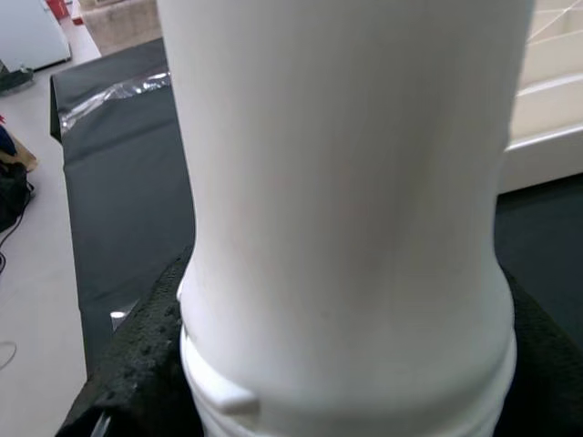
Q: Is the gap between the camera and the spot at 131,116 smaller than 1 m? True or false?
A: True.
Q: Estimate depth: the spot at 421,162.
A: 0.052 m.
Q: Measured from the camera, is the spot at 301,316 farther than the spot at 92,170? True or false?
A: False.
